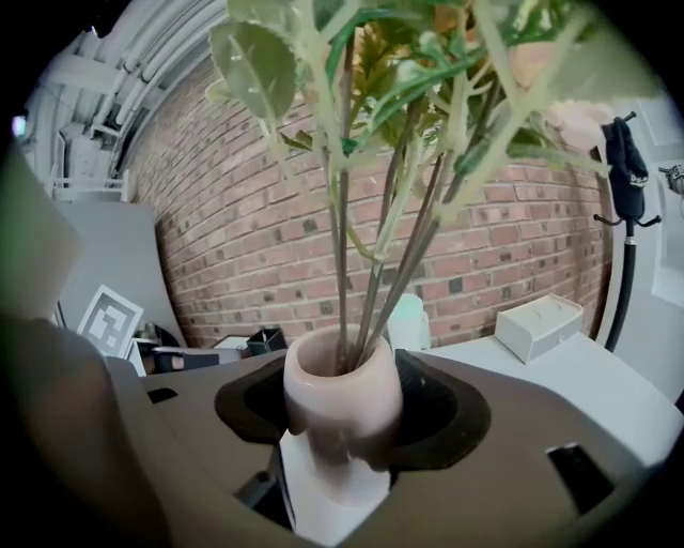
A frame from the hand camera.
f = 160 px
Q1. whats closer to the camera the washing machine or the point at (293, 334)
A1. Not in the image

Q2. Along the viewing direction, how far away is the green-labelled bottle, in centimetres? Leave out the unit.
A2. Green-labelled bottle not found

